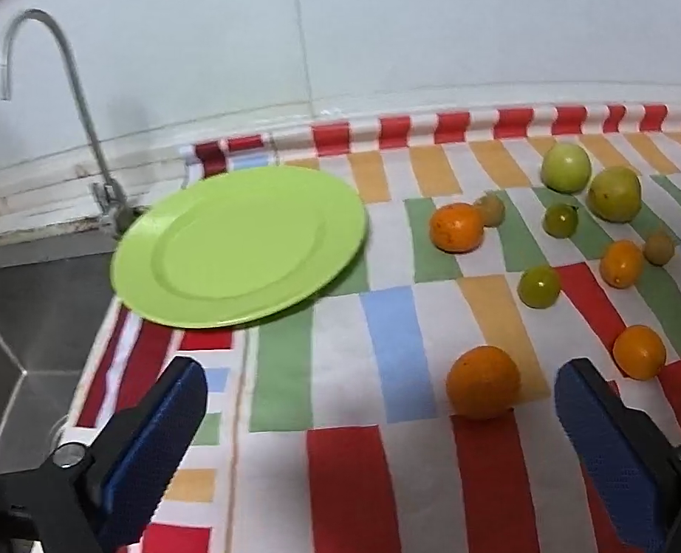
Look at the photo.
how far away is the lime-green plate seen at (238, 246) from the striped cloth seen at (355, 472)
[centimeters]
about 22.3 cm
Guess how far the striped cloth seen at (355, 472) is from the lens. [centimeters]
about 22.4 cm
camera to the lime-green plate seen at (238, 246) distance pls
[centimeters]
about 38.1 cm
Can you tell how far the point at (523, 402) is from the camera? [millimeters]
about 239 mm
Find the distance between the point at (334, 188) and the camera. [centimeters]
about 40.7 cm
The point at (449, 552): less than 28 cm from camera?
yes
